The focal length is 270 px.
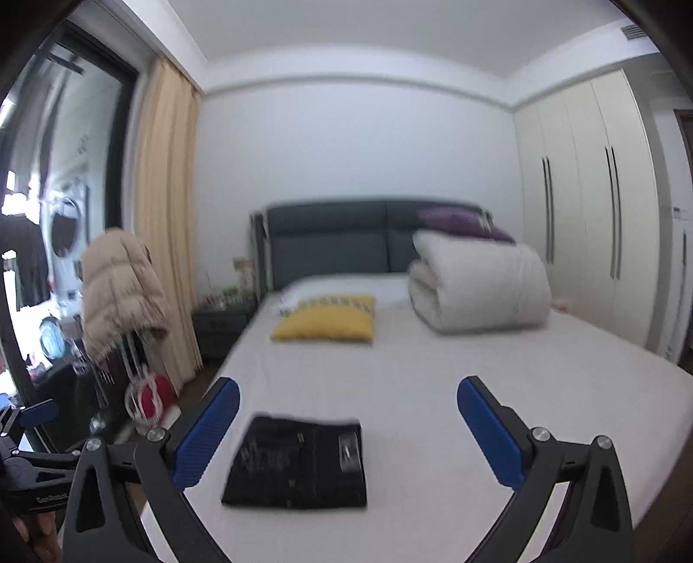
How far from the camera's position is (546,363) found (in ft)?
2.360

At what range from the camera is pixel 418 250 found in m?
1.390

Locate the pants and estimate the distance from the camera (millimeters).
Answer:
[299, 464], 411 millimeters

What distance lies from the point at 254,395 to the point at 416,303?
0.946 metres

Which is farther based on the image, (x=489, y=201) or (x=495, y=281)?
(x=489, y=201)

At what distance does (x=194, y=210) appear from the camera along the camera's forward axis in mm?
1841

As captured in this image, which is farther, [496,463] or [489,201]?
[489,201]

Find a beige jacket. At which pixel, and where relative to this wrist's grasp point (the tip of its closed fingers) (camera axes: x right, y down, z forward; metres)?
(117, 295), offset (-1.022, -0.055, 0.730)

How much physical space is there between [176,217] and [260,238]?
672mm

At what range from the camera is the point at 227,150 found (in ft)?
5.798

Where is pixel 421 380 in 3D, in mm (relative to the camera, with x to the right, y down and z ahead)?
(220, 239, 738)

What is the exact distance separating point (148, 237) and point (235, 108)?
1.343 metres

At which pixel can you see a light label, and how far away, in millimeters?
(348, 448), 447 millimeters

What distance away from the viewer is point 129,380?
1120 millimetres

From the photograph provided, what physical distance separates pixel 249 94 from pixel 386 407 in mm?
2447

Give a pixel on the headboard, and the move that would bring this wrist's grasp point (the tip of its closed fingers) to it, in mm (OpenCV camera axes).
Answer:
(329,243), offset (-126, -454, 1821)

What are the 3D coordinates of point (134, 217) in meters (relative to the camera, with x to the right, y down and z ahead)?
(-1.232, -0.476, 1.131)

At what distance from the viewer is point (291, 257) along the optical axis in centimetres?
192.4

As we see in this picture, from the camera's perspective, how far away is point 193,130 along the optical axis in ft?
5.248

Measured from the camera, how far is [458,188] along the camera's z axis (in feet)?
6.879

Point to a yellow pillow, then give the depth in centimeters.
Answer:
[325,323], 106.8 centimeters

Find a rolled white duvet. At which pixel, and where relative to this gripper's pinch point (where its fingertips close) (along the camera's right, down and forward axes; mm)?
[476,290], offset (516, -70, 839)

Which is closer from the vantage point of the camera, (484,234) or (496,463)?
(496,463)
